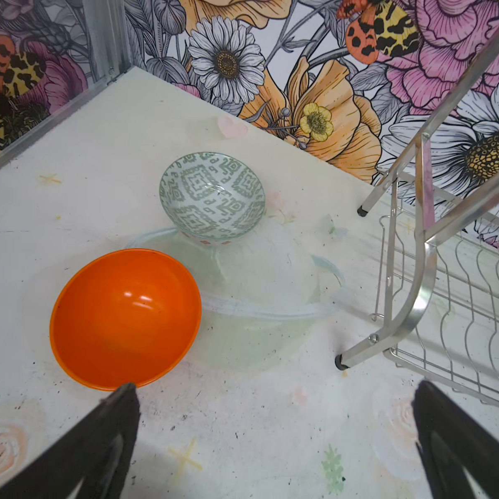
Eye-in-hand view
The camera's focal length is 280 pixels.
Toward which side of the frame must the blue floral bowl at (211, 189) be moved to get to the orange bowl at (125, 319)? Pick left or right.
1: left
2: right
1
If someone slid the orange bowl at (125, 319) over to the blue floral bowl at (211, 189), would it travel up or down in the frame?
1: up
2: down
1
